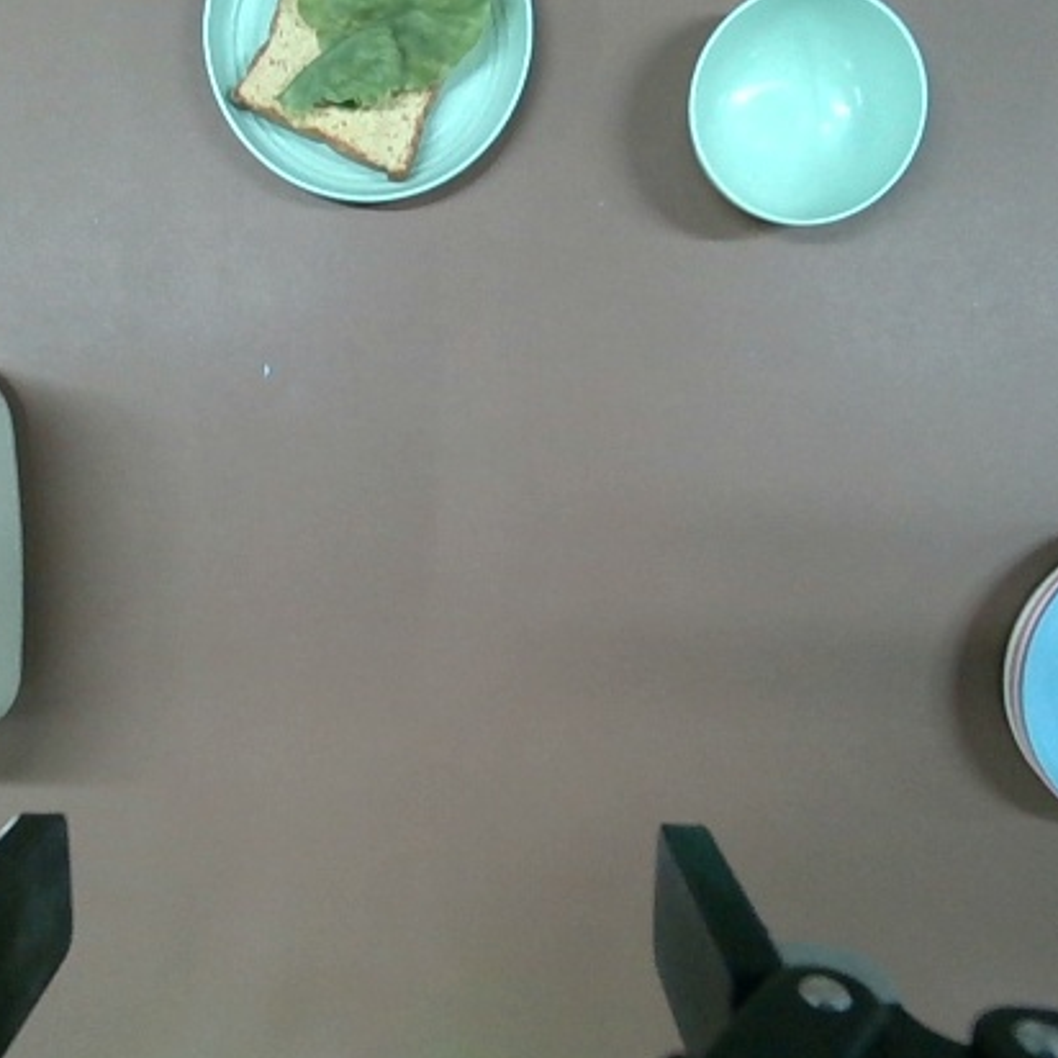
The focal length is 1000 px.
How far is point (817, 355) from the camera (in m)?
0.631
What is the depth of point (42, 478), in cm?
65.6
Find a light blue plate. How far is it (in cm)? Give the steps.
Pixel: (473, 111)
Edge pixels: (204, 38), (532, 38)
Size in the image = 532 - 204 = 328 px
Real size ~ 19.9 cm
Depth = focal length * real size / size in the image = 1000 * 19.9 / 328 = 60.7 cm
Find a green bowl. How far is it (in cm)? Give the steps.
Pixel: (810, 78)
Edge pixels: (689, 102), (925, 102)
Size in the image = 925 - 689 = 236 px
Real size ~ 13.4 cm
Depth = focal length * real size / size in the image = 1000 * 13.4 / 236 = 56.8 cm
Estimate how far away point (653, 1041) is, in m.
0.693
